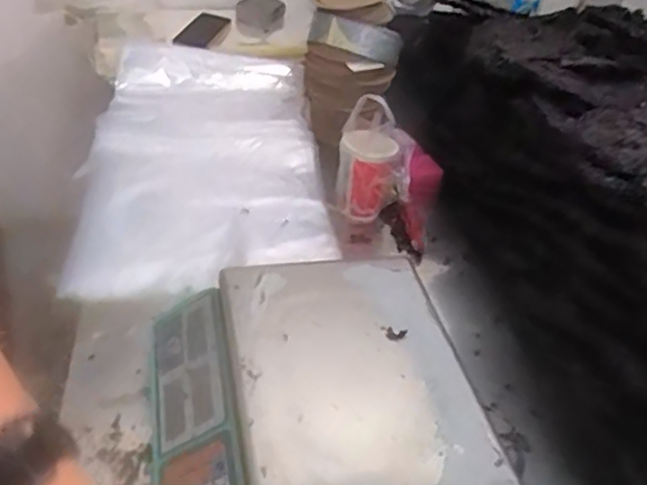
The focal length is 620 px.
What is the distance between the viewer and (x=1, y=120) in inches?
60.91

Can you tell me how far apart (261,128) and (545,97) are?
0.521m

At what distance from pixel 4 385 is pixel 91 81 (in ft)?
4.216

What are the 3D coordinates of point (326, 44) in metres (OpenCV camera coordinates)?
(0.005, -0.335, 1.039)

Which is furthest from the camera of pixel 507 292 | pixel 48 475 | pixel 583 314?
pixel 507 292

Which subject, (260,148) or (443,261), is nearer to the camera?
(443,261)

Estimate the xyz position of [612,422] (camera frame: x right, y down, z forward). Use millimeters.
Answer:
(297, 185, 632)

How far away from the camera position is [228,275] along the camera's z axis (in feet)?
2.268

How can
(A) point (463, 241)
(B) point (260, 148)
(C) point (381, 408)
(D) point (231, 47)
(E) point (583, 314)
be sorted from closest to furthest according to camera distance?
(C) point (381, 408) → (E) point (583, 314) → (A) point (463, 241) → (B) point (260, 148) → (D) point (231, 47)

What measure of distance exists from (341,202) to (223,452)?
49.0 centimetres

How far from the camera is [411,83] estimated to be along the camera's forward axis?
45.76 inches

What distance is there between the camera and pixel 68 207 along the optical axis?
1.564 meters

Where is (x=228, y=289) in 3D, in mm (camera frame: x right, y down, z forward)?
(-103, 51, 671)

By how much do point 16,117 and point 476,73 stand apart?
3.849ft

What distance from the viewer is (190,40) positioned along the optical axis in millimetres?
1362

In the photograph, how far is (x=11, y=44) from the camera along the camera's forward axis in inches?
59.48

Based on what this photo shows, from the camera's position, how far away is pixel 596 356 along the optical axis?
2.226ft

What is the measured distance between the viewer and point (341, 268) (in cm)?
71.8

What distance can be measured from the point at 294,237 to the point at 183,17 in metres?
0.888

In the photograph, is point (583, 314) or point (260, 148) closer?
point (583, 314)

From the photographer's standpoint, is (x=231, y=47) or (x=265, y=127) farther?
(x=231, y=47)

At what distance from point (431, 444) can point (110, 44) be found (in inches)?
41.36

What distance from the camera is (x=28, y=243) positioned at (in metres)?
1.576
